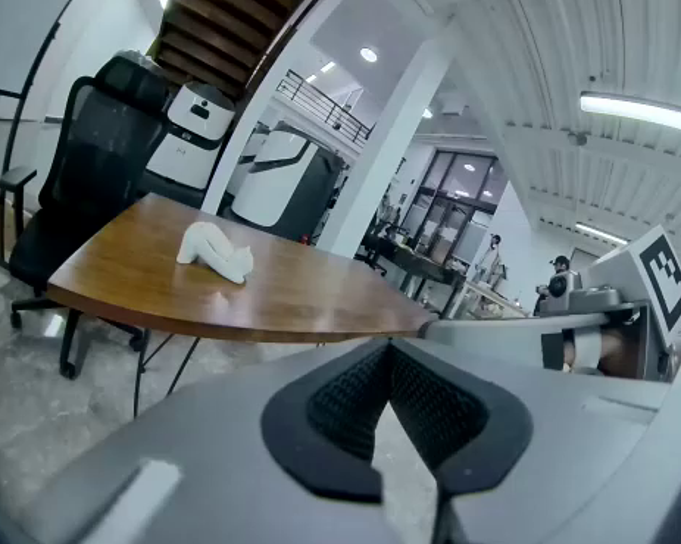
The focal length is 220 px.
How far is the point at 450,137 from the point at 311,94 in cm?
505.0

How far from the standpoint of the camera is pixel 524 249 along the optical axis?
15.077 ft

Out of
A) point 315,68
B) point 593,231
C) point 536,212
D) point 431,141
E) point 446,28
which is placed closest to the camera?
point 446,28

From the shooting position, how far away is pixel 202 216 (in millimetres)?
709

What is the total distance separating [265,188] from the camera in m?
1.612

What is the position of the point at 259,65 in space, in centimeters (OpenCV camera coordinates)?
(-111.1, -238.4, 196.9)

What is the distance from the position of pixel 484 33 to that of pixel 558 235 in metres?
5.387

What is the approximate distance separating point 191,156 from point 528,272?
6.779 metres

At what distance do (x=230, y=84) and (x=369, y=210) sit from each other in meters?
2.513

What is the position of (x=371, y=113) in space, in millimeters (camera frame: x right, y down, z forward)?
(859, -5264, 6217)

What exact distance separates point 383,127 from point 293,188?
33.02 inches

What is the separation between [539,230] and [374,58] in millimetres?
6341

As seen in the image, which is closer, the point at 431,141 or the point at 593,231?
the point at 593,231

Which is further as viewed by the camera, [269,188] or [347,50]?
[347,50]

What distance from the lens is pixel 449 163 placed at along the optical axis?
264.39 inches

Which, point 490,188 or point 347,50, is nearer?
point 347,50

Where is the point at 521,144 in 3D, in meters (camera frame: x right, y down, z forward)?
(2.467, -1.709, 2.095)

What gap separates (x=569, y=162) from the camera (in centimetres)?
179.3

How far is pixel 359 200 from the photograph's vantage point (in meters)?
1.490

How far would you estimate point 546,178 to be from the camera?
2.513 m

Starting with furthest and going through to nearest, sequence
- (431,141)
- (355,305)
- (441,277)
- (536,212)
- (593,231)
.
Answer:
(431,141) → (536,212) → (593,231) → (441,277) → (355,305)

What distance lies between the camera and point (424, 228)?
7180mm

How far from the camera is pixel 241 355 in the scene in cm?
127.7
